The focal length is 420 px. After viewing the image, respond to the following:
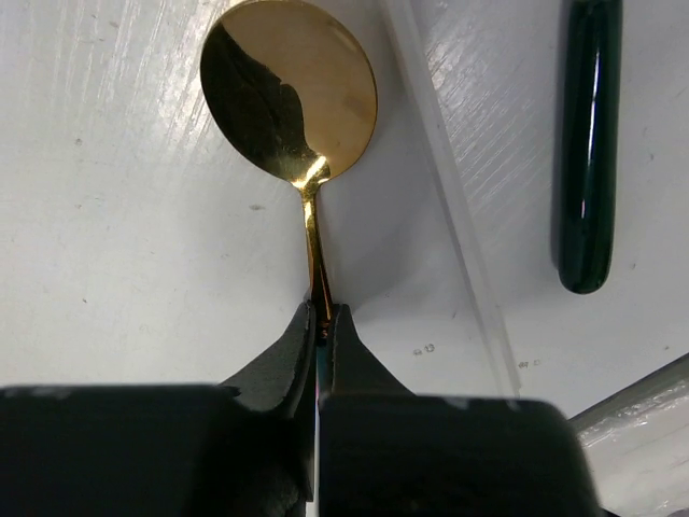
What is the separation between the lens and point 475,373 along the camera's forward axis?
0.553 ft

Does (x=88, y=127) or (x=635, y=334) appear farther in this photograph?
(x=635, y=334)

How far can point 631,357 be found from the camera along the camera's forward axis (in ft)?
0.522

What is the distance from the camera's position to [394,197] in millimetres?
120

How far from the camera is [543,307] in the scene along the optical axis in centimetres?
14.5

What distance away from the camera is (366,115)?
0.326ft

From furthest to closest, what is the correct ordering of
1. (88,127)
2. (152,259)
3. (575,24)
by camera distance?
1. (152,259)
2. (88,127)
3. (575,24)

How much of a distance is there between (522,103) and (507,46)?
0.047ft

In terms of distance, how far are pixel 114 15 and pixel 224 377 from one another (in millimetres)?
135

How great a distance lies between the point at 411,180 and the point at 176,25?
0.225 feet

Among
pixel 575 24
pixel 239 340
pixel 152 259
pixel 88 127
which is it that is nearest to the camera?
pixel 575 24

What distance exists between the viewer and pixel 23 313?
0.527 ft

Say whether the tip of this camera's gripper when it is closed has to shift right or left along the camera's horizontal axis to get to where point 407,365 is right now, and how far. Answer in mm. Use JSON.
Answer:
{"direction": "right", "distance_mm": 32}

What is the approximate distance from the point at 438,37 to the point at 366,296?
0.269 feet

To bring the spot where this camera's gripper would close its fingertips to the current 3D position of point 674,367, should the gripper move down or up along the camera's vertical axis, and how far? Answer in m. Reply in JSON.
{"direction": "down", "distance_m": 0.024}

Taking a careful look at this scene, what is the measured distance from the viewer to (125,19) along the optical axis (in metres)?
0.095

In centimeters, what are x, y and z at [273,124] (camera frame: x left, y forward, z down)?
(1.7, 10.1, -3.3)

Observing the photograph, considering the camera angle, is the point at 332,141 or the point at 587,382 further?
the point at 587,382

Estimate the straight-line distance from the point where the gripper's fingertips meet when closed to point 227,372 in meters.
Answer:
0.058

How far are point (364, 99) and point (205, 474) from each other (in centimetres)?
8.6

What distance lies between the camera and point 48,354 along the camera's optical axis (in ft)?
0.578

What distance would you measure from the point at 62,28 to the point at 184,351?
116 mm

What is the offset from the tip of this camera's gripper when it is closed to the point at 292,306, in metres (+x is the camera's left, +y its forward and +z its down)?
(0.012, 0.001, -0.002)

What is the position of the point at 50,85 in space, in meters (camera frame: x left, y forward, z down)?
(0.074, 0.105, -0.044)

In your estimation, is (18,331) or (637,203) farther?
(18,331)

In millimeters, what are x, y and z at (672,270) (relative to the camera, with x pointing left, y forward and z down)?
(-105, 132, 3)

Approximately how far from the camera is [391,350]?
16.2 cm
